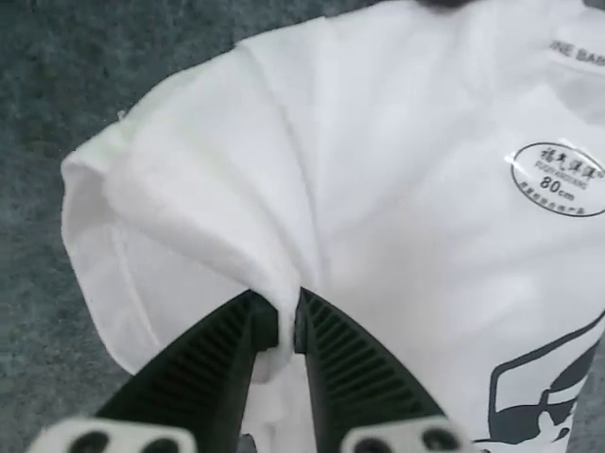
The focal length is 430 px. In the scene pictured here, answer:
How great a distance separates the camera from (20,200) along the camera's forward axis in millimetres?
130

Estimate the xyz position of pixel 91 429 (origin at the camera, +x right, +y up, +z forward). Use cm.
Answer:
(-3.7, -3.4, 7.1)

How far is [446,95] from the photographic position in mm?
134

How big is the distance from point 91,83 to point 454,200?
11.9 centimetres

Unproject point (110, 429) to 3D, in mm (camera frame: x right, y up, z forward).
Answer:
(-34, -34, 71)

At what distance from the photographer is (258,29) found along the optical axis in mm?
129

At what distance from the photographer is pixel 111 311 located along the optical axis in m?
0.136

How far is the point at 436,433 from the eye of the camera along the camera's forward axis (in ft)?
0.242

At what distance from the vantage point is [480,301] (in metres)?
0.157

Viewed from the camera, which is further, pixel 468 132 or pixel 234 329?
pixel 468 132

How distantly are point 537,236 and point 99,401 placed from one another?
168mm

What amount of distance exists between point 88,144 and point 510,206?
0.134 meters

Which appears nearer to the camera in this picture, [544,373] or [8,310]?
[8,310]

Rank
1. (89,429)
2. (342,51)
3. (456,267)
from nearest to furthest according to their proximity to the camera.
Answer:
(89,429)
(342,51)
(456,267)

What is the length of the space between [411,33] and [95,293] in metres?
0.127

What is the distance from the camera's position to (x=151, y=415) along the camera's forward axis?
78 mm

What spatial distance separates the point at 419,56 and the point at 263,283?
0.275ft

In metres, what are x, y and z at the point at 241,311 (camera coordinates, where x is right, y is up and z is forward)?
(-0.019, -0.023, 0.115)

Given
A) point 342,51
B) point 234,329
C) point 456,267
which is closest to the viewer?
point 234,329

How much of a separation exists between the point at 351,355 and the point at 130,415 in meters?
0.047

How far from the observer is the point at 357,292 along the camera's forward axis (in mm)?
152

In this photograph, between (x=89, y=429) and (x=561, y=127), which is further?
(x=561, y=127)

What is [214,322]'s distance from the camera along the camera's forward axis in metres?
0.107
